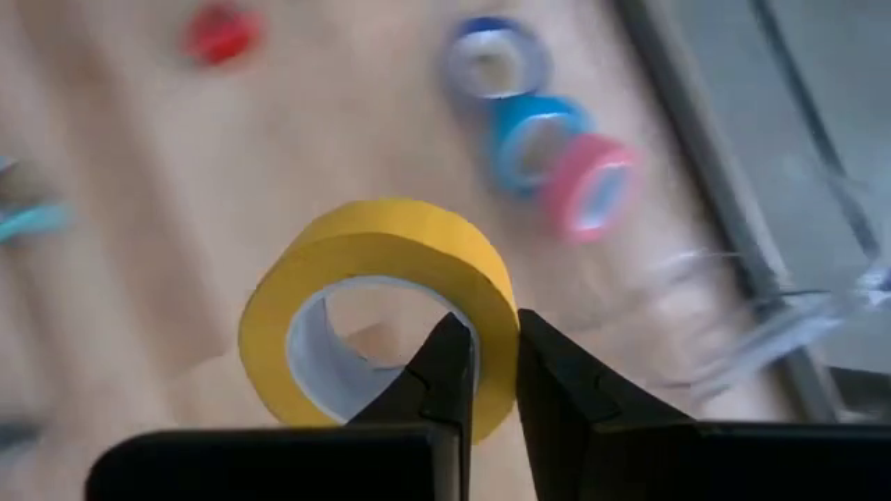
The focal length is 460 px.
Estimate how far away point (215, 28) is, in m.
0.253
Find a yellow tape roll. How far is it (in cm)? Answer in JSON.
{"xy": [404, 242], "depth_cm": 9.0}
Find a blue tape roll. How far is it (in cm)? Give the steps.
Pixel: (539, 120)
Endpoints: (493, 173), (561, 99)
Size in pixels = √((561 - 493)² + (173 - 99)²) = 100 px
Real size ≈ 5.7 cm
Distance = focal length · real size / size in pixels = 460 · 5.7 / 100 = 26.2 cm
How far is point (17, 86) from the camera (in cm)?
24.3
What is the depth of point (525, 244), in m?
0.295
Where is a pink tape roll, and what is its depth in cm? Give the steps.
Pixel: (589, 187)
Endpoints: (564, 237), (613, 140)
Size in pixels = √((613 - 564)² + (237 - 140)²) = 109 px
Real size ≈ 6.1 cm
Distance = focal length · real size / size in pixels = 460 · 6.1 / 109 = 25.7 cm
